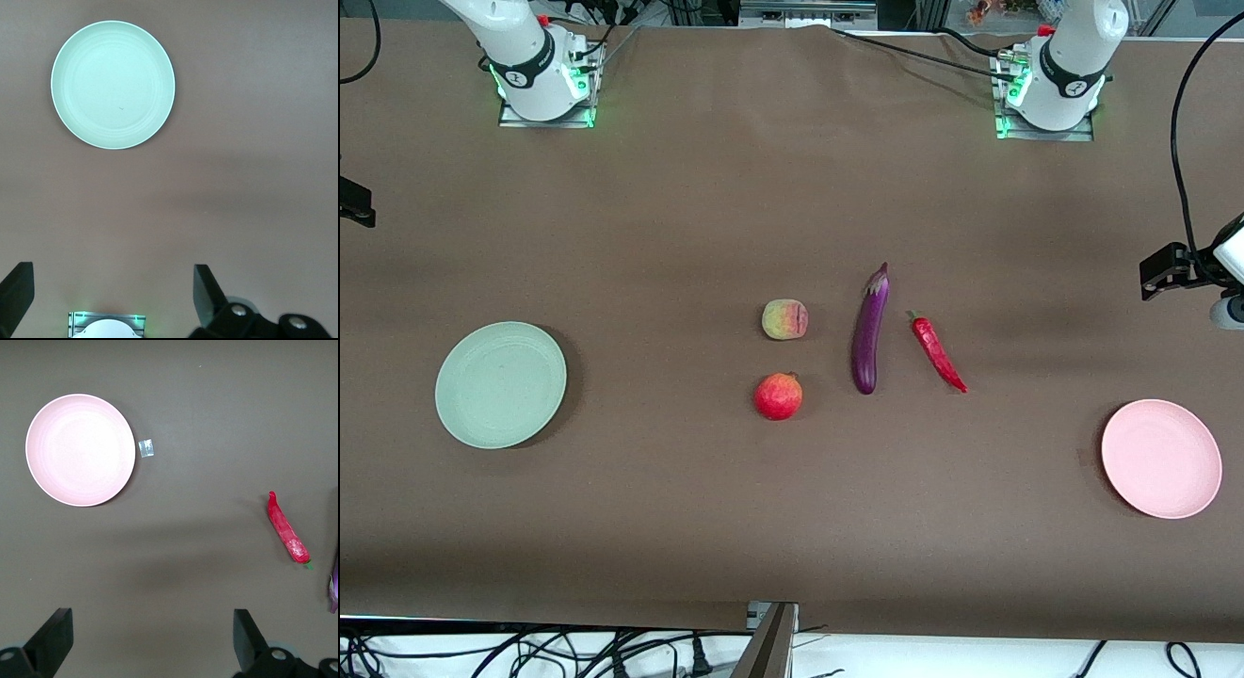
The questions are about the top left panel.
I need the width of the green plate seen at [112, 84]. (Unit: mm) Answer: 225 mm
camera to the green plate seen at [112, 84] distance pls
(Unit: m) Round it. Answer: 0.51 m
